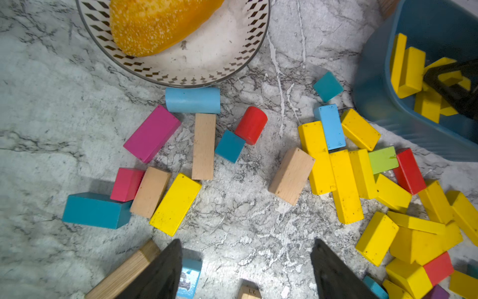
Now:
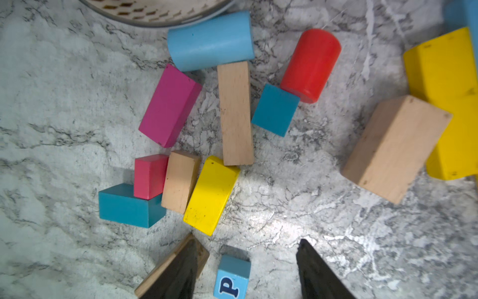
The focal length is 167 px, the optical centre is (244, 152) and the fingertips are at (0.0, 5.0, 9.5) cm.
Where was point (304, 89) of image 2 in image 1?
[248, 137]
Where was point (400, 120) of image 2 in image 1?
[294, 159]
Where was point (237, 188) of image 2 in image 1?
[198, 199]
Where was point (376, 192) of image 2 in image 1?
[285, 199]
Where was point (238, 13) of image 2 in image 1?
[213, 88]
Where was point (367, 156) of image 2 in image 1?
[279, 178]
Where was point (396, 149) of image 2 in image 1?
[292, 174]
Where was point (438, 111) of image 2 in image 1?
[309, 157]
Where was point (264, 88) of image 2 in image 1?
[224, 132]
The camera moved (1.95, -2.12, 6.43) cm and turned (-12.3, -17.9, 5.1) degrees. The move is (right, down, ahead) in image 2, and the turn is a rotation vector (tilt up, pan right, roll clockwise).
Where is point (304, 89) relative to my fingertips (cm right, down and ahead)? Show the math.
In image 1: (248, 137)
Lens distortion: small
Corrected for the turn = (248, 137) rotated by (12.3, 17.9, -5.1) degrees = (301, 94)
Shift in y = 94 - 89 = 5 px, too small to triangulate
Depth by eye ≈ 11.1 cm
Right of the camera ≈ 4.0 cm
Down from the camera ≈ -3.9 cm
From the fingertips = (right, down, depth) - fingertips = (4.0, -3.9, 11.1) - (0.0, 5.0, 9.5) = (4.0, -8.9, 1.6) cm
Would the fingertips close on that exact spot? no
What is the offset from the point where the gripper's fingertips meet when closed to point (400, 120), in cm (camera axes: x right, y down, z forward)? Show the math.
In image 1: (294, 159)
Lens distortion: small
Corrected for the turn = (294, 159) rotated by (12.3, 17.9, -5.1) degrees = (360, 113)
Shift in x = 360 - 400 = -40 px
Pixels from centre = 360 - 244 = 116 px
Depth = (focal length × move right - pixels from centre × move ahead) / shift = (167 × 1.95 - 116 × 6.43) / (-40) = (325.65 - 745.88) / (-40) = -420.23 / (-40) = 10.5 cm
Right of the camera = (x - centre x) × depth / focal length = (400 - 244) × 10.5 / 167 = 9.8 cm
Down from the camera = (y - centre y) × depth / focal length = (120 - 152) × 10.5 / 167 = -2.0 cm
From the fingertips = (right, down, depth) - fingertips = (9.8, -2.0, 10.5) - (0.0, 5.0, 9.5) = (9.8, -7.0, 1.0) cm
Would the fingertips close on that exact spot? no
